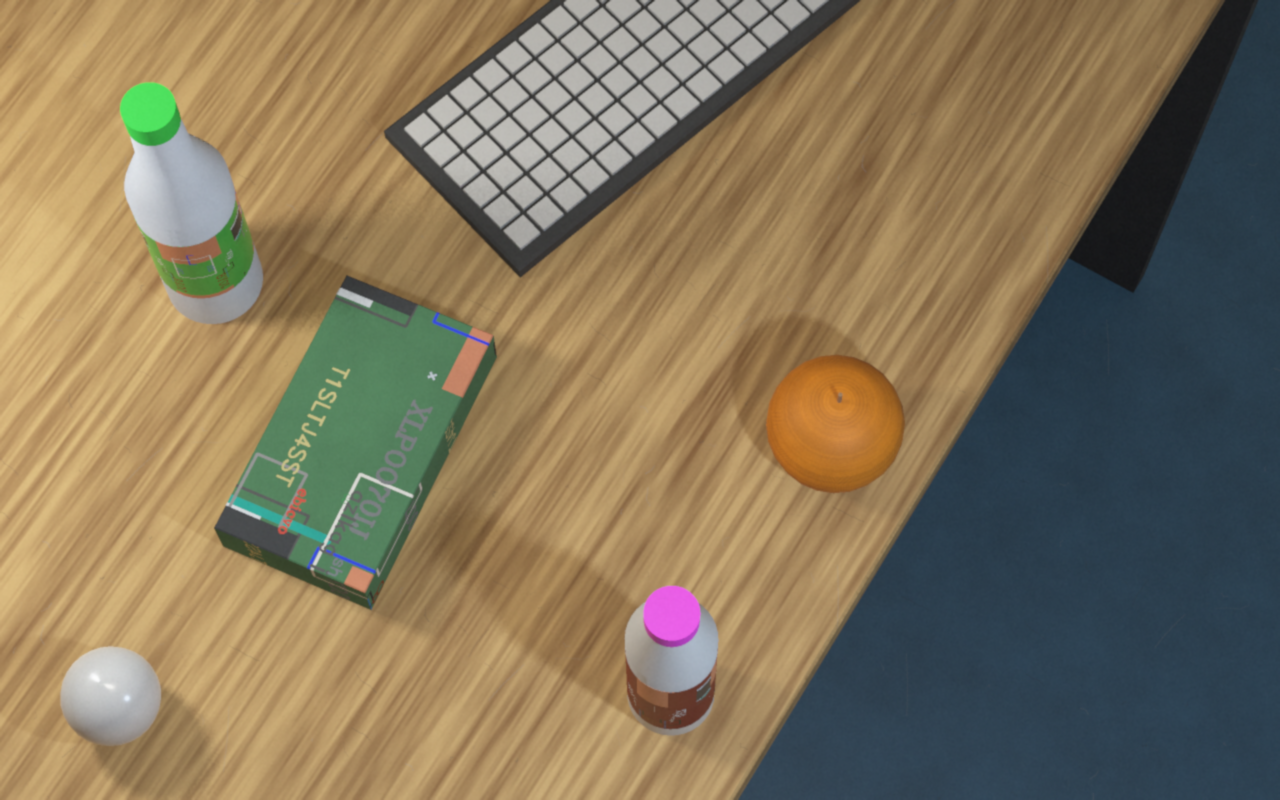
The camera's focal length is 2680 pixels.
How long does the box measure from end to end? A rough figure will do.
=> 0.2 m.
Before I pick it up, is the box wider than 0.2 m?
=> No.
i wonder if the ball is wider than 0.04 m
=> Yes.
